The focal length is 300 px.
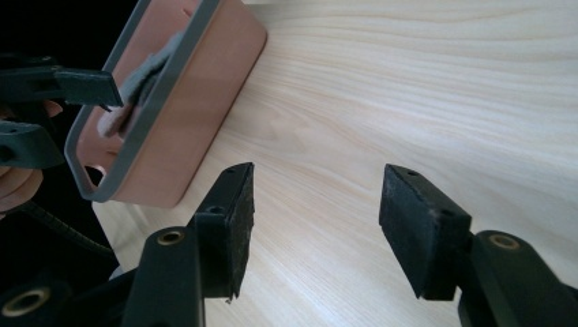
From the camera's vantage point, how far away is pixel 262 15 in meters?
0.373

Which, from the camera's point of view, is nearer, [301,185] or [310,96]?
[301,185]

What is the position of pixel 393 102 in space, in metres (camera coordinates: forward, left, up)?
(0.221, -0.078, 0.045)

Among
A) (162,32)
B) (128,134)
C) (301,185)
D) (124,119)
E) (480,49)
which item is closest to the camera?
(480,49)

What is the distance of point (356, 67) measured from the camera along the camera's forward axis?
0.253m

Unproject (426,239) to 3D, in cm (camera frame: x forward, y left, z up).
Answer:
(6.7, -3.1, -1.7)

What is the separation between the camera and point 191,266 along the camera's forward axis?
60 mm

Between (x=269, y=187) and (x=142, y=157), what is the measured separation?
0.131m

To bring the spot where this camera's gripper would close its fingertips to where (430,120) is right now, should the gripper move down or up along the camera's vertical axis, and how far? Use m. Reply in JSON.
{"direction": "up", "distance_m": 0.036}

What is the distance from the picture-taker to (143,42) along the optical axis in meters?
0.417

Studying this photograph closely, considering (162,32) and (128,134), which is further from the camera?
(162,32)

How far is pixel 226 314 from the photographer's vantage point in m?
0.252

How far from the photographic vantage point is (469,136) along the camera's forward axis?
0.181 m

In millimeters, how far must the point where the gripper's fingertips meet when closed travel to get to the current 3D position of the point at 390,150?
118

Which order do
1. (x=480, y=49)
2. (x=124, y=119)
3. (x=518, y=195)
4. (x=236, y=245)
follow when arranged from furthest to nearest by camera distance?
(x=124, y=119) > (x=480, y=49) > (x=518, y=195) > (x=236, y=245)

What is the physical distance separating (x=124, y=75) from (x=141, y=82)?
12.6 centimetres

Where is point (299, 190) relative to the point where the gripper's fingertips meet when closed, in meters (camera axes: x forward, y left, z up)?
(0.136, 0.000, -0.016)

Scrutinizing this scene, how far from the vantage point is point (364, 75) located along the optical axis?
0.245 m

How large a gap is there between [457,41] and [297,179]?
15.5 cm

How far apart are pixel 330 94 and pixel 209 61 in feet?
0.433

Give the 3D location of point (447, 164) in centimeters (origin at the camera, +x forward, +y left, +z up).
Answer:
(18.4, -9.9, -0.1)

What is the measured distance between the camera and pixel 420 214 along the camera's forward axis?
6.8 centimetres

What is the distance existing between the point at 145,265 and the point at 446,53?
22.6cm

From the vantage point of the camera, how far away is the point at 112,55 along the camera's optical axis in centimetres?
40.2

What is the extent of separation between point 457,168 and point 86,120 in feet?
1.462

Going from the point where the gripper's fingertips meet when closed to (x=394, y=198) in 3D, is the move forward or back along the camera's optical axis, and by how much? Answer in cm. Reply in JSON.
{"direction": "back", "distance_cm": 3.1}
